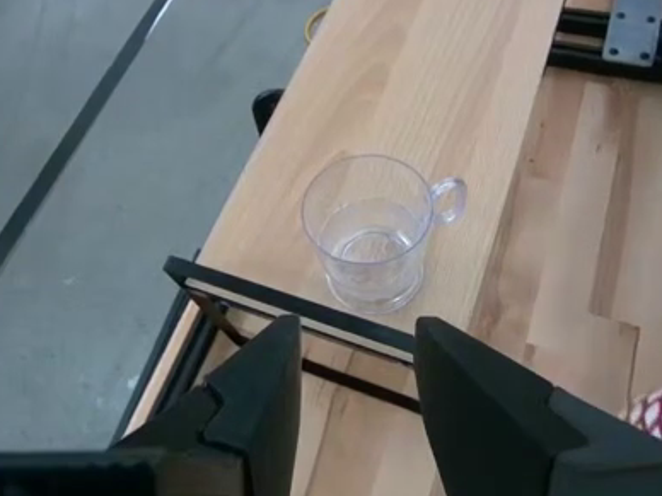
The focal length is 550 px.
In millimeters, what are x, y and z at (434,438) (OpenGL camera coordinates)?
(18, -33, -95)

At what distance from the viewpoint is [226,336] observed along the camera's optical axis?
1.763 ft

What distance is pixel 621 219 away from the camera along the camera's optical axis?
0.54m

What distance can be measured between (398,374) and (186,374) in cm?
19.6

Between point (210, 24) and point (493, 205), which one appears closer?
point (493, 205)

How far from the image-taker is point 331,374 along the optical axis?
50.5 centimetres

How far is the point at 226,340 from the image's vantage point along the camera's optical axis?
1.761 feet

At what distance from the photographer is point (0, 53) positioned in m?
2.12

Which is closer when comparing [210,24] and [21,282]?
[21,282]

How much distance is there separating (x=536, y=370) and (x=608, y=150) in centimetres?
24.7

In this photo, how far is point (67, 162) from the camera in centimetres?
181.4

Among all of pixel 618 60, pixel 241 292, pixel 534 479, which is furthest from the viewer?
pixel 618 60

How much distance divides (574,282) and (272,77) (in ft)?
5.08

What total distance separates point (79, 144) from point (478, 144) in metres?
1.75

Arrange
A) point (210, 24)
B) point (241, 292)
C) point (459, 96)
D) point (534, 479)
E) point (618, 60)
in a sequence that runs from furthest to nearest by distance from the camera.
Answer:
point (210, 24)
point (618, 60)
point (459, 96)
point (241, 292)
point (534, 479)

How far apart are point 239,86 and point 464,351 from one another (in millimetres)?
1905

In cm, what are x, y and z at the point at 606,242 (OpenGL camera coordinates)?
(25.9, 0.5, -52.9)

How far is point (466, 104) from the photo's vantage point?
17.33 inches

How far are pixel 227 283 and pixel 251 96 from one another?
1586 mm

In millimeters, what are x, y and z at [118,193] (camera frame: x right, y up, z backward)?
(-675, 173, -1726)

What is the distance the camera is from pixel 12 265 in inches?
65.14

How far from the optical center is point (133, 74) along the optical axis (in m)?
1.97

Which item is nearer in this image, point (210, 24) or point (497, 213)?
point (497, 213)
